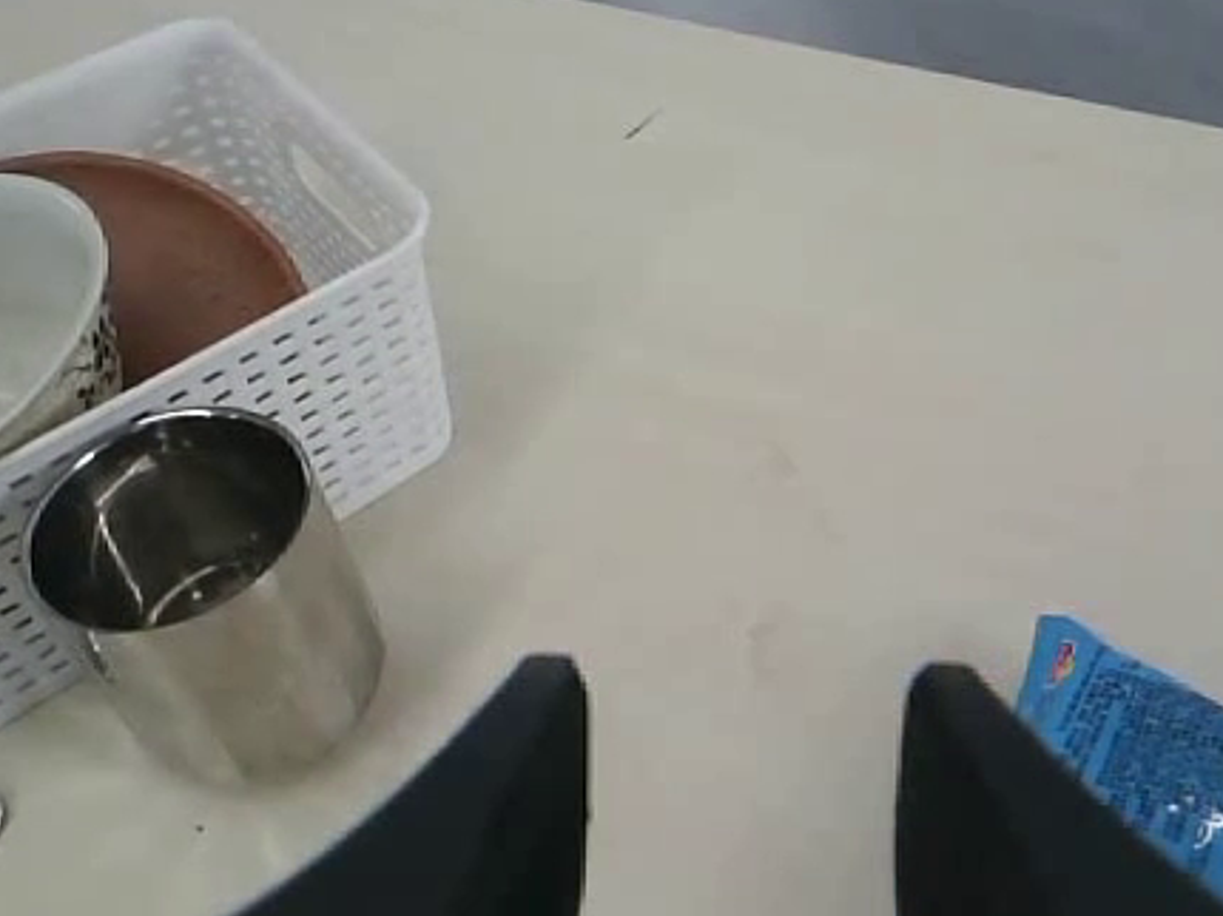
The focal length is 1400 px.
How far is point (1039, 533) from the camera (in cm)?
40.1
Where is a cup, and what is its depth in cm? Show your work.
Location: (183, 547)
Edge pixels: (114, 439), (322, 751)
Size in pixels = √((322 - 114)² + (751 - 439)²) = 375 px
True size ≈ 9.4 cm
Distance = focal length · true size / size in pixels = 1400 · 9.4 / 375 = 35.1 cm
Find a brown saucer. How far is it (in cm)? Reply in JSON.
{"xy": [203, 271], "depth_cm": 44.0}
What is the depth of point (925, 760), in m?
0.104
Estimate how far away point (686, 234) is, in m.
0.497
